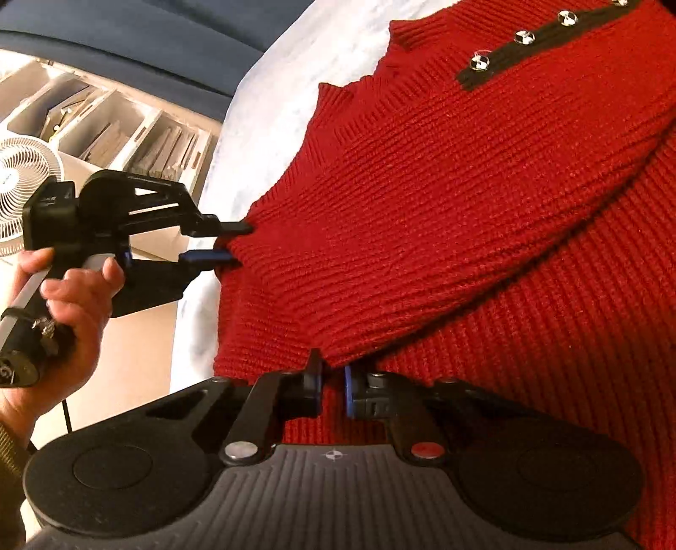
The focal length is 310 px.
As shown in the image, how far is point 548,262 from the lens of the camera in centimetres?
9.2

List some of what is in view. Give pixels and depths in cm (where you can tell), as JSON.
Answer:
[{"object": "red knitted sweater", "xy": [465, 190], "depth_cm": 11.1}, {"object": "white fan", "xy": [21, 186]}, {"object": "black placket", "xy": [549, 46]}]

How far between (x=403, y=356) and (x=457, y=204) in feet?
0.203

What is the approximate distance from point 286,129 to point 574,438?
1.317 ft

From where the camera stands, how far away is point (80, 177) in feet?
1.932

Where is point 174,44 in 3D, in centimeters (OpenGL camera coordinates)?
(-58.9, 84.0, -75.0)

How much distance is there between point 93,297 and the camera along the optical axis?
6.37 inches

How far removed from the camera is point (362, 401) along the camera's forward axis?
9.1 centimetres

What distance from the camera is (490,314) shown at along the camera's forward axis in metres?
0.101

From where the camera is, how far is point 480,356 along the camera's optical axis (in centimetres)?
9.8

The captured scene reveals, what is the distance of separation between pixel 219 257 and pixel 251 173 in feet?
0.621

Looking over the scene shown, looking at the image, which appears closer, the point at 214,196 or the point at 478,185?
the point at 478,185

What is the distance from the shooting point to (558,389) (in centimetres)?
8.0

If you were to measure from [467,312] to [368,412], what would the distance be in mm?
50

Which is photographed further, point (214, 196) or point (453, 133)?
point (214, 196)

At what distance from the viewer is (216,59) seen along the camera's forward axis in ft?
2.777

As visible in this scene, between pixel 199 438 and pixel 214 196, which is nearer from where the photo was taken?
pixel 199 438

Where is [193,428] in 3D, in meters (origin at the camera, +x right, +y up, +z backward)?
(-0.034, -0.033, -0.061)
